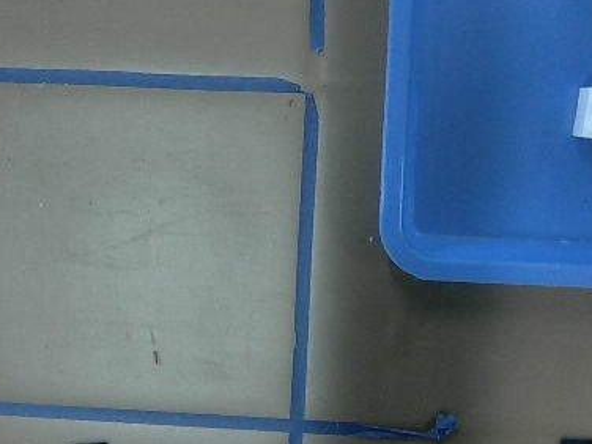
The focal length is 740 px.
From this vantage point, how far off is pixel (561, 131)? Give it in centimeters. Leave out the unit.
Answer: 48.3
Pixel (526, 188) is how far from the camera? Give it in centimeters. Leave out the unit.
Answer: 49.2
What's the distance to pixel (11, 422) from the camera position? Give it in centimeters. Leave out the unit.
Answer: 53.9
